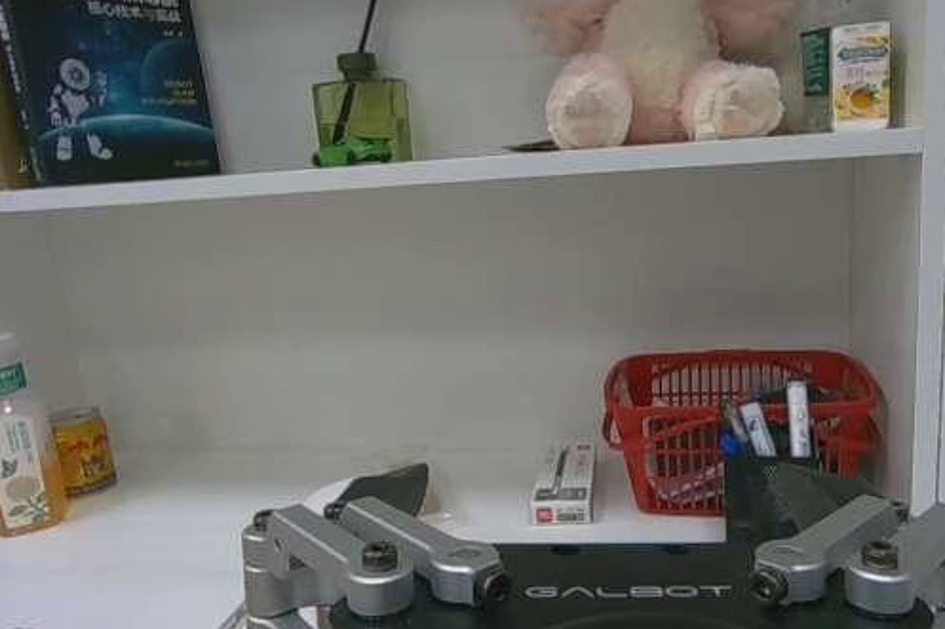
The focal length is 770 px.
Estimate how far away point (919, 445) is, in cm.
60.6
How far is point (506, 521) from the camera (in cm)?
74.6
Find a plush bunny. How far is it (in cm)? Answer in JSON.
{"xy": [670, 6], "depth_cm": 68.1}
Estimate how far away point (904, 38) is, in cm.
58.7
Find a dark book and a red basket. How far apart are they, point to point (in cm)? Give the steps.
Dark book: pixel (92, 2), depth: about 76.3 cm
Red basket: pixel (658, 386), depth: about 86.7 cm
Difference in the image plane: about 69.9 cm
Depth difference = 86.7 - 76.3 = 10.4 cm
Straight-line distance = sqrt(difference in the image plane^2 + depth difference^2) = sqrt(69.9^2 + 10.4^2) = 70.7 cm
